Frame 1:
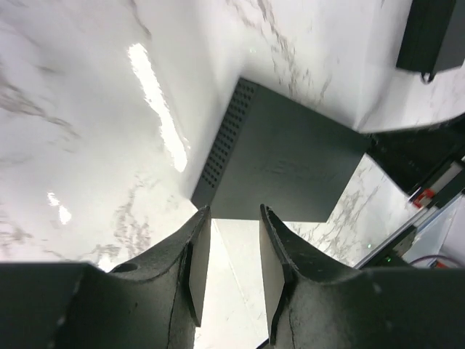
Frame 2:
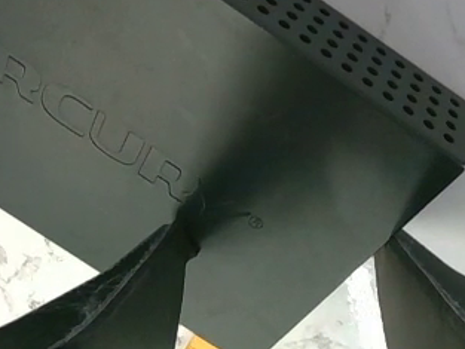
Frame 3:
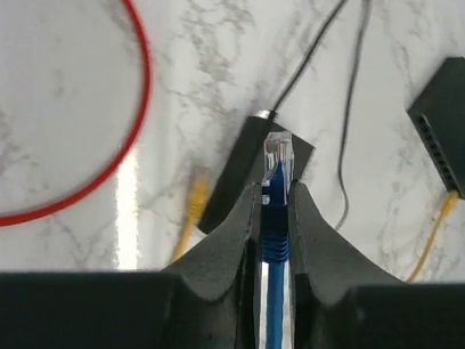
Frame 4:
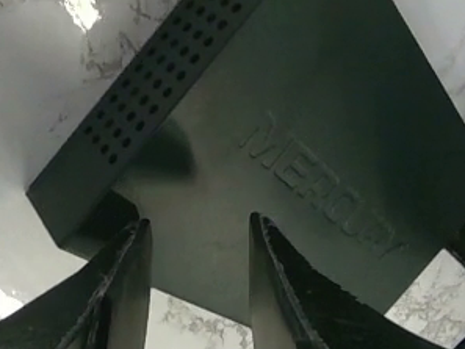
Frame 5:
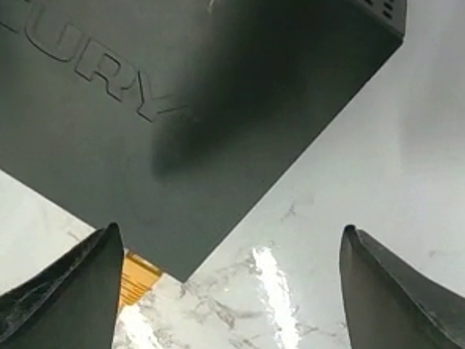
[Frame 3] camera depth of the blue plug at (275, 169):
14 cm
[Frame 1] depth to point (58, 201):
17 cm
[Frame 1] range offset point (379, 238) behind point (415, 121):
13 cm
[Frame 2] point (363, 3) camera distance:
13 cm
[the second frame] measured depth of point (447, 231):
15 cm
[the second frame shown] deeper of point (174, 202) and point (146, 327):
point (174, 202)
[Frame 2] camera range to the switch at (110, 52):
13 cm
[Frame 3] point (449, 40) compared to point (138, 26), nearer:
point (138, 26)
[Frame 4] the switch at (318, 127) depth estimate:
17 cm
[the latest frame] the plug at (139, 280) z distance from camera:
20 cm
